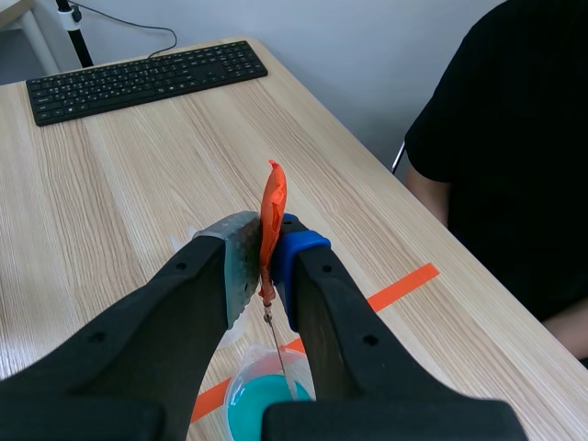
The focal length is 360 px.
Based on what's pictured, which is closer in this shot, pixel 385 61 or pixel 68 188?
pixel 68 188

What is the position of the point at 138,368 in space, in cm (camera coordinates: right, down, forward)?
(-3.0, 2.8, 6.6)

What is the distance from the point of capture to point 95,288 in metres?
0.432

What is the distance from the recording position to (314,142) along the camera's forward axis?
621mm

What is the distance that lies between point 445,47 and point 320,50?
0.273 metres

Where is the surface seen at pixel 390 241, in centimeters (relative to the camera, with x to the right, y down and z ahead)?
(12.8, 3.1, 50.9)

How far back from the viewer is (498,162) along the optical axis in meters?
0.508

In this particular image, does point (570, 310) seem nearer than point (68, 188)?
No

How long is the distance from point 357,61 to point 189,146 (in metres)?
0.459

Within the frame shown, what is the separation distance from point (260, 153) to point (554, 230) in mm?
450

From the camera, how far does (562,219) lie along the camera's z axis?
0.483 m

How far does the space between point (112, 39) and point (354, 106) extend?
621 millimetres

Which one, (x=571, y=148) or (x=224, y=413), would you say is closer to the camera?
(x=224, y=413)

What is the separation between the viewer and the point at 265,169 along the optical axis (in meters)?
0.574

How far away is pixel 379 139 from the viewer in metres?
0.975

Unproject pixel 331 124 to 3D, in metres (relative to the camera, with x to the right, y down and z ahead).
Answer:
(0.058, -0.172, 0.655)

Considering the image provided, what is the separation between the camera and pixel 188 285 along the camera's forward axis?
0.082 m

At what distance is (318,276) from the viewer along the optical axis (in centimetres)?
8.8

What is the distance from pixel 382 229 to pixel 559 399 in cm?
28.2

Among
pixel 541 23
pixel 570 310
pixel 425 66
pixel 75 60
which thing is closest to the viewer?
pixel 541 23

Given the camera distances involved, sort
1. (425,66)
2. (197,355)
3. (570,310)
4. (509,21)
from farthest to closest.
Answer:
(425,66) → (570,310) → (509,21) → (197,355)

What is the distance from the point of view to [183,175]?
1.810ft

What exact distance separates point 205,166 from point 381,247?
0.977ft
